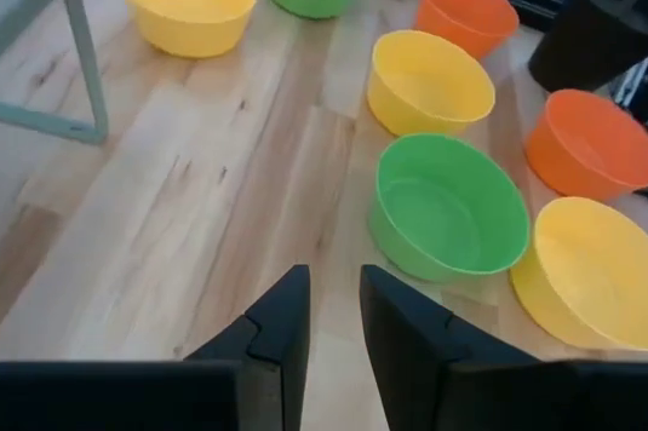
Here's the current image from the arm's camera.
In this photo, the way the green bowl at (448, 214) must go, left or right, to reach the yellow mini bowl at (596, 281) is right.
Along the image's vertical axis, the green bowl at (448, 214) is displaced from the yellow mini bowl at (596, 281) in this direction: up.
